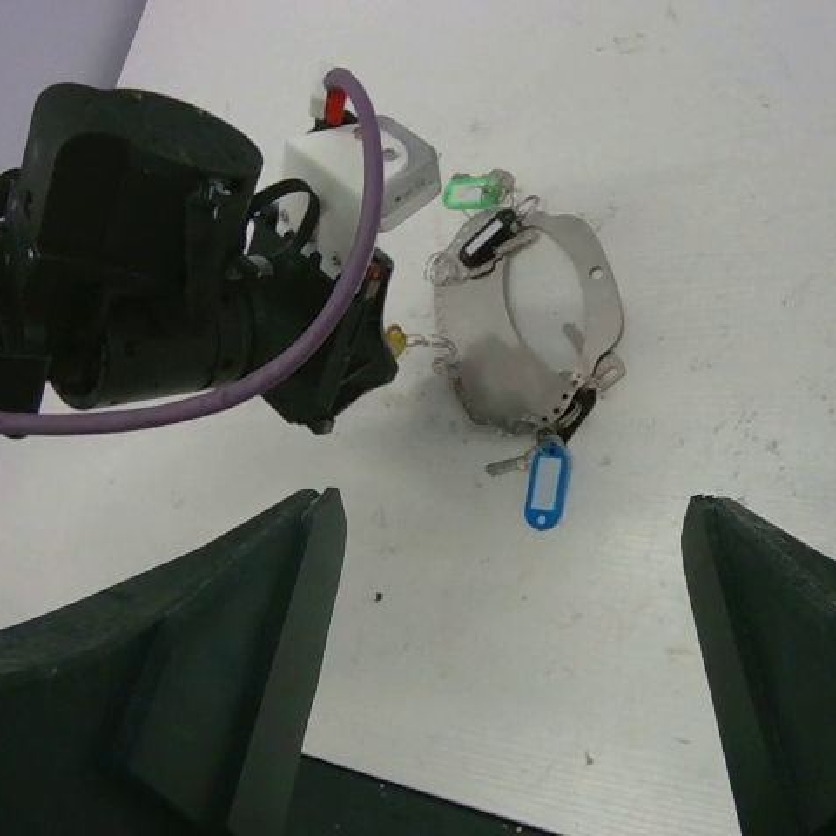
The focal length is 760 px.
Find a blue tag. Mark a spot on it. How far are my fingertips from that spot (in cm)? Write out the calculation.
Where the fingertips would meet: at (510, 509), depth ≈ 14.9 cm
Blue tag: at (549, 462), depth ≈ 43.8 cm
Forward = object depth − fingertip depth = 43.8 − 14.9 = 28.9 cm
Right of the fingertips ≈ 1.7 cm
Down from the fingertips ≈ 0.8 cm
Distance = √(forward² + right² + down²) = √(28.9² + 1.7² + 0.8²) = 29.0 cm
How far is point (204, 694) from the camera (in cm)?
8.8
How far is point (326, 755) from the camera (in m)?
0.444
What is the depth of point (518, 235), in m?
0.499
